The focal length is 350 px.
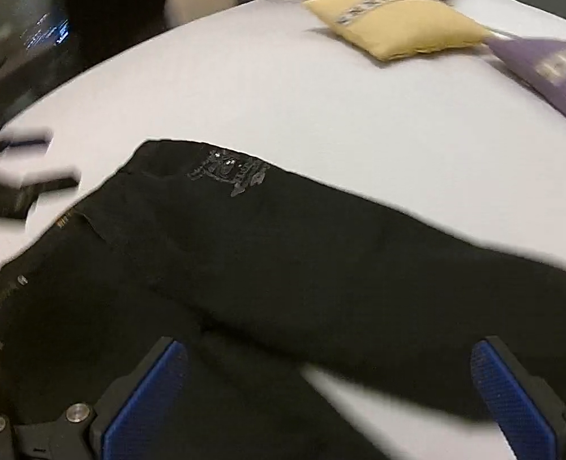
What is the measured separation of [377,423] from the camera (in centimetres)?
24.7

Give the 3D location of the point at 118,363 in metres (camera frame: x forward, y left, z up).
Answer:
(0.300, 0.168, -0.130)

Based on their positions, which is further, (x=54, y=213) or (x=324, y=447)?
(x=54, y=213)

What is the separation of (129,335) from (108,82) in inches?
35.17

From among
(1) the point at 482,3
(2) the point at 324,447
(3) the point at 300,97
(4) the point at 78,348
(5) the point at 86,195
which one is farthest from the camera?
(1) the point at 482,3

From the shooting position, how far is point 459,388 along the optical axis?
0.24 meters

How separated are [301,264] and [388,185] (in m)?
0.18

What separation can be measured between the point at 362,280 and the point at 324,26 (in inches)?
41.13

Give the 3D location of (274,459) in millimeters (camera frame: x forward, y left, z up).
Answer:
(233, 12, -182)

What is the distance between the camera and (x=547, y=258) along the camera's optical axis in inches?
13.22

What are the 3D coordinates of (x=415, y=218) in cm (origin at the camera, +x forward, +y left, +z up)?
(39.5, -15.9, 1.4)

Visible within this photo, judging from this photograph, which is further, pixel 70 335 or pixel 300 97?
pixel 300 97

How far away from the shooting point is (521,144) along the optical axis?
0.50 meters

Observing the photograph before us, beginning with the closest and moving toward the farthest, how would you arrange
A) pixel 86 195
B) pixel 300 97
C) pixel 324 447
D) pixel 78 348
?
pixel 324 447, pixel 78 348, pixel 86 195, pixel 300 97

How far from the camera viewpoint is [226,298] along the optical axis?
33.7 cm

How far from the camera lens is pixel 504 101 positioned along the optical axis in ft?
2.02

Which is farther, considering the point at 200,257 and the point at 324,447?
the point at 200,257

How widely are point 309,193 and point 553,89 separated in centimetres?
72.4

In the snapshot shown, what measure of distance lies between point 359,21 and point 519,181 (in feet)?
2.24

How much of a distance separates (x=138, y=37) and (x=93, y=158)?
163.6 centimetres

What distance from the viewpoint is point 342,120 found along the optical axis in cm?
57.4

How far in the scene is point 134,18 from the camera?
5.466 feet

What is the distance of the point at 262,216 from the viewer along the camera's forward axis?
416 mm
